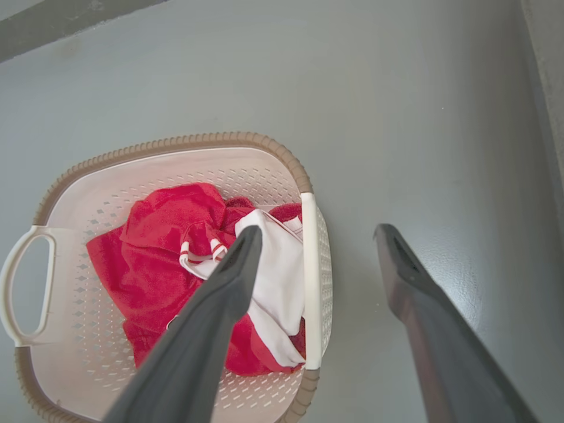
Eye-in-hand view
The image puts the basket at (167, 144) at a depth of 9.9 inches.
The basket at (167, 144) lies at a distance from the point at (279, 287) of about 6.2 inches.
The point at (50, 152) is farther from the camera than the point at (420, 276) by 19.5 inches.
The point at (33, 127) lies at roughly 24.3 inches from the camera.
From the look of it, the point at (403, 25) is 13.5 inches from the camera.
